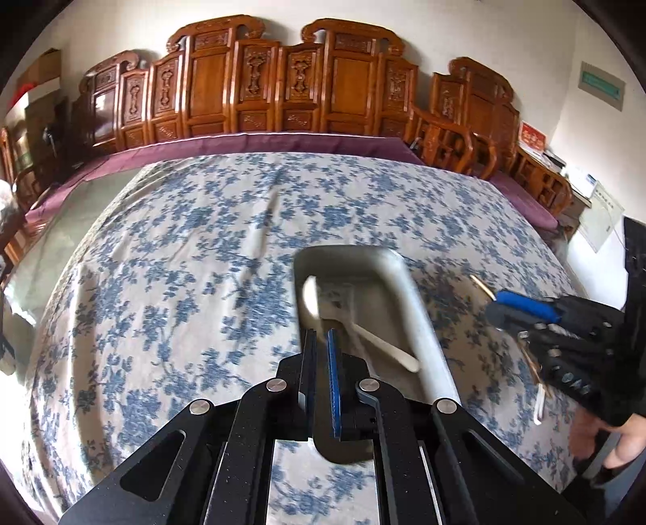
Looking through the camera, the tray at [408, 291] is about 25.2 cm away.
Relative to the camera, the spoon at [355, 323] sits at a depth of 26.4 cm.
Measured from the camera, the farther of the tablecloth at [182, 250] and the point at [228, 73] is the point at [228, 73].
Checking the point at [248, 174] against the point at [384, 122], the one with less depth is the point at [248, 174].
